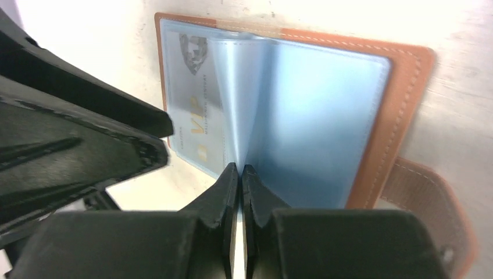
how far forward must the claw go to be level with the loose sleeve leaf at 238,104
0.8 cm
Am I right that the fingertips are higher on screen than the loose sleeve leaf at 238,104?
no
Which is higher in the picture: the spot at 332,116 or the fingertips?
the spot at 332,116
